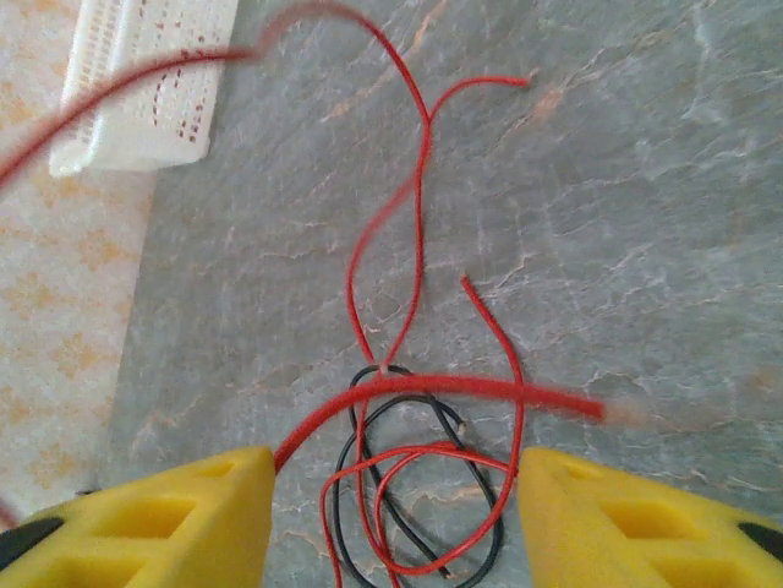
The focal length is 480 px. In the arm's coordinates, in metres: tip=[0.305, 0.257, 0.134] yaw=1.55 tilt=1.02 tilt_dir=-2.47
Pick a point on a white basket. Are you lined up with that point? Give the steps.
White basket: pixel (155, 128)
Where the gripper would land if lowered straight down: (627, 446)
Error right in the image ≈ -0.358 m
Error up in the image ≈ 0.268 m
Image right, in the arm's axes = (cos(yaw), sin(yaw)) = (cos(1.55), sin(1.55)) = (0.021, 1.000)
Image up, in the arm's axes = (-sin(yaw), cos(yaw)) = (-1.000, 0.021)
Move = error right · image right + error up · image up = -0.358 · (0.021, 1.000) + 0.268 · (-1.000, 0.021) = (-0.276, -0.352) m
Target = tip + move = (0.305, 0.257) + (-0.276, -0.352) = (0.029, -0.095) m
Length of the move = √((-0.276)² + (-0.352)²) = 0.447 m
Lined up (within 0.02 m)? 0.447 ≥ 0.02, so no
